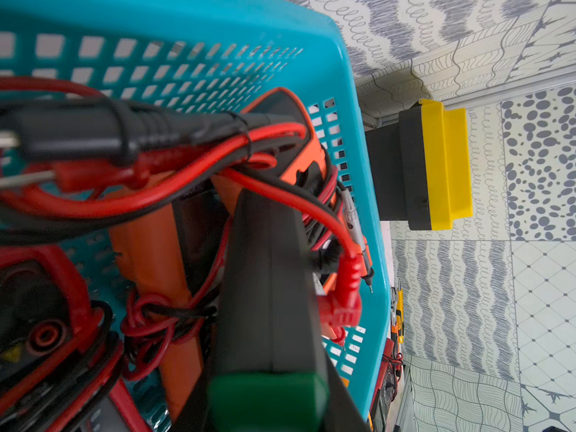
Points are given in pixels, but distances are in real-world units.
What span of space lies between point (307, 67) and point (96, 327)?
204 millimetres

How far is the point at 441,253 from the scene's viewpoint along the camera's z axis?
0.764m

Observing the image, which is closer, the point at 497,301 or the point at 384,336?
the point at 384,336

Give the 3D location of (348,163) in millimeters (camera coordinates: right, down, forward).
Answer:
(54, -45, 232)

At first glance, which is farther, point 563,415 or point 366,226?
point 563,415

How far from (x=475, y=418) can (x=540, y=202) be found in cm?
58.7

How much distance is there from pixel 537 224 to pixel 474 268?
16.3 cm

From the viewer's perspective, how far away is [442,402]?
0.816m

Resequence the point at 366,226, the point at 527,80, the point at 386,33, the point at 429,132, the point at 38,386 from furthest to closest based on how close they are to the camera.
1. the point at 527,80
2. the point at 429,132
3. the point at 386,33
4. the point at 366,226
5. the point at 38,386

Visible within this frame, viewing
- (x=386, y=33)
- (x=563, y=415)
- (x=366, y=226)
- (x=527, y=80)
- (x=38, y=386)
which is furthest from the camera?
(x=563, y=415)

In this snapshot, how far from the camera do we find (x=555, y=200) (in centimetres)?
62.6

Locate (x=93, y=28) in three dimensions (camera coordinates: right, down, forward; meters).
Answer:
(-0.053, -0.048, 0.063)

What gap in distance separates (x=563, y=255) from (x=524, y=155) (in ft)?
0.751

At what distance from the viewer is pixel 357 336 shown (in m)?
0.245

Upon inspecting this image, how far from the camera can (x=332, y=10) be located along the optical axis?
24.1 cm

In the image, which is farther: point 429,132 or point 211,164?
point 429,132

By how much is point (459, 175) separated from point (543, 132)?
445 mm

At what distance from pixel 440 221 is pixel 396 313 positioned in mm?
413

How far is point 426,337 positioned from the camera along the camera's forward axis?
81.7 cm

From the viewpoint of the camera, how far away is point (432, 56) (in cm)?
38.8

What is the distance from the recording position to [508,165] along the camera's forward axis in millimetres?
660

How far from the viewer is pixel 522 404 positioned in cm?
70.9

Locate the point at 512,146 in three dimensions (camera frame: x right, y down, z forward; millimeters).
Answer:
(541, -158, 653)
